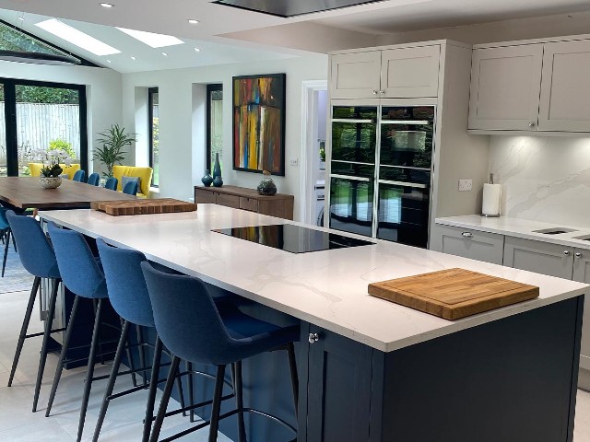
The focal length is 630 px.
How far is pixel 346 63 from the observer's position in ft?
17.9

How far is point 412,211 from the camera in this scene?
5.03m

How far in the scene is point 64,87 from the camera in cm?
1079

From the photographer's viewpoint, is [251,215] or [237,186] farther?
[237,186]

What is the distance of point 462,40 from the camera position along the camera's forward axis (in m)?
5.35

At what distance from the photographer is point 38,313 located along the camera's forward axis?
5.20 meters

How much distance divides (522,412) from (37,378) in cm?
269

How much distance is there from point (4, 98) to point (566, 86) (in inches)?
350

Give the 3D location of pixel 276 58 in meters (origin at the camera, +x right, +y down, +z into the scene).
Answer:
(-0.22, -1.93, 7.46)

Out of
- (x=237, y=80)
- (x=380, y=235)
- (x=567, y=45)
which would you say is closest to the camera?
(x=567, y=45)

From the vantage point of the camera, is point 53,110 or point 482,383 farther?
point 53,110

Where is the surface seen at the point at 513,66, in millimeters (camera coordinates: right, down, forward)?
(1571, -1108, 4504)

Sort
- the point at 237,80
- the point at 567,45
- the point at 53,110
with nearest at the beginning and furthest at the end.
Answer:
the point at 567,45 → the point at 237,80 → the point at 53,110

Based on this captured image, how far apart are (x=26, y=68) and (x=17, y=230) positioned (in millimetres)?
7630

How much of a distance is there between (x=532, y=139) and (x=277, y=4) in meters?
2.50

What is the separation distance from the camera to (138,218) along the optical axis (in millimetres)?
3941

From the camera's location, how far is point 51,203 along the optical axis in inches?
182

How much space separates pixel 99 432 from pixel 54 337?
125cm

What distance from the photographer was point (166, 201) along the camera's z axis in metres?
4.51

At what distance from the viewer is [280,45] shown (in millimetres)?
5594

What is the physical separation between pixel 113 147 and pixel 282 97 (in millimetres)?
4587

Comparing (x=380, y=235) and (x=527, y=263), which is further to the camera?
(x=380, y=235)

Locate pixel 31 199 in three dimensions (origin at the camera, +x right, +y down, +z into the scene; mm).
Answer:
(-2034, -167, 4852)
